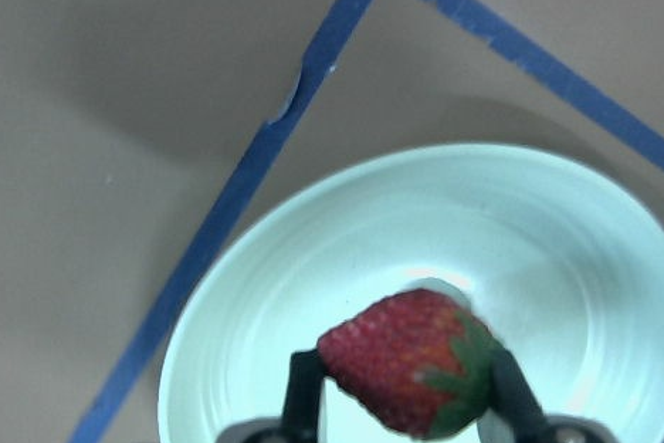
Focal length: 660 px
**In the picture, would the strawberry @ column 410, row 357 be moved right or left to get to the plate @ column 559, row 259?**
right

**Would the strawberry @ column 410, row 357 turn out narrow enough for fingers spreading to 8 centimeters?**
yes

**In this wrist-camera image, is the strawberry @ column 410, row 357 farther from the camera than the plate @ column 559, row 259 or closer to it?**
closer

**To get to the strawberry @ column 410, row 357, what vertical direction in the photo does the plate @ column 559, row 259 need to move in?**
down

